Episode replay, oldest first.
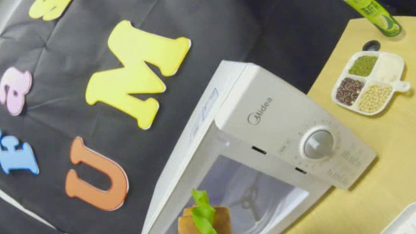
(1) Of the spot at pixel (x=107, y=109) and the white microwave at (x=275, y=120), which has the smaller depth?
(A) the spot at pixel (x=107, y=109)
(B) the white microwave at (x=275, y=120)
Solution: B
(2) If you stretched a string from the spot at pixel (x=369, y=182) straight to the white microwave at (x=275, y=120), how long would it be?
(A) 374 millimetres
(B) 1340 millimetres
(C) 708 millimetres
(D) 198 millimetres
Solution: D
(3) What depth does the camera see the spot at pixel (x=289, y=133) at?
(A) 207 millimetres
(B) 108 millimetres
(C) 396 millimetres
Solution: A
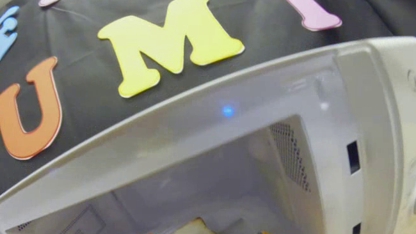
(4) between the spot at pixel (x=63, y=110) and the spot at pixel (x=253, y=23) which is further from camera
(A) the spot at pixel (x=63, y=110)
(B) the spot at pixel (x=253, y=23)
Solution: B
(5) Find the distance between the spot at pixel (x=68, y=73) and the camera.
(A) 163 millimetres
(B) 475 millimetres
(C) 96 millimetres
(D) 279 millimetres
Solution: B
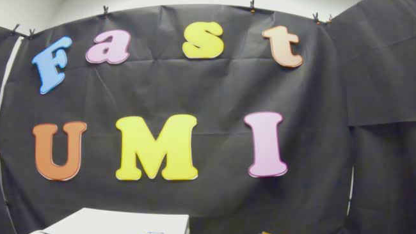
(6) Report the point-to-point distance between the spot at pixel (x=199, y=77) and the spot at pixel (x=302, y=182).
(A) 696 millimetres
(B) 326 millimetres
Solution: A
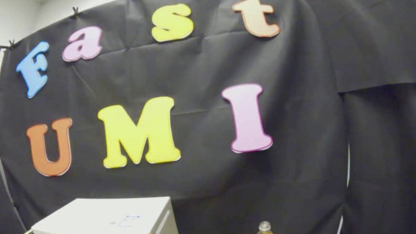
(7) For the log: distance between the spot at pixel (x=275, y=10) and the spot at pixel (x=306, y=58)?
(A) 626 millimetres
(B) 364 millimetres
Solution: B
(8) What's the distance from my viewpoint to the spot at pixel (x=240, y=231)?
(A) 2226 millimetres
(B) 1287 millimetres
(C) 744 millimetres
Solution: C
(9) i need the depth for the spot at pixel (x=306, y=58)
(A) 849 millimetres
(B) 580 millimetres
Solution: A
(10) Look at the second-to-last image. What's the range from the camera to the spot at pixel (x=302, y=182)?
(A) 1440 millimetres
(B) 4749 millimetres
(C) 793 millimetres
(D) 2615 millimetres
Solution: C
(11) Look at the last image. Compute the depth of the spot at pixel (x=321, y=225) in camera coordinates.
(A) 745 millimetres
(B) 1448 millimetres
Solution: A
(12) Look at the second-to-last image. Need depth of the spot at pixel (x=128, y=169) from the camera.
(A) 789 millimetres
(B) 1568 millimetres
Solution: A
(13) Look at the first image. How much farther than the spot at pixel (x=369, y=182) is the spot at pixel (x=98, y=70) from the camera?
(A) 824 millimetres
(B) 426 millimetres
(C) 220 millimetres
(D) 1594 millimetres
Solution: B
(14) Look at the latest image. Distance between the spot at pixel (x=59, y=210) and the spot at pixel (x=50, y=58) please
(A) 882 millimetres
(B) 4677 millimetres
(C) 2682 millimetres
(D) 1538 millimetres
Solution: A
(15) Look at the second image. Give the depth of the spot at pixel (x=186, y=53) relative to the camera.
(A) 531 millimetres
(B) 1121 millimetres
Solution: A
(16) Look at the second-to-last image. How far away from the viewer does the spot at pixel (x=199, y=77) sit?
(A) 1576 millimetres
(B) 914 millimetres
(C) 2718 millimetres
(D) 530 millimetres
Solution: B
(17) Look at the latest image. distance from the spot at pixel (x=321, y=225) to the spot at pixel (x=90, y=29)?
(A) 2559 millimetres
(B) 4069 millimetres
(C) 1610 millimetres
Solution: C
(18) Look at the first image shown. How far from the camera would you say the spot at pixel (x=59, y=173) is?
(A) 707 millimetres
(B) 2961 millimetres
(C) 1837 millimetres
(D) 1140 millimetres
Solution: A
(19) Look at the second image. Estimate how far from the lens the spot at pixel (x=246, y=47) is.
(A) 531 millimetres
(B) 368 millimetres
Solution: A
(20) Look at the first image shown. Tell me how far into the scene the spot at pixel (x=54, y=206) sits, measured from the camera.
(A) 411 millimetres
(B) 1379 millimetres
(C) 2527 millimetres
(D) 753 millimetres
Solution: D
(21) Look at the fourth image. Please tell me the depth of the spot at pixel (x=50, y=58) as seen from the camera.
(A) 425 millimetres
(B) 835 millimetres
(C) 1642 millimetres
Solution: B
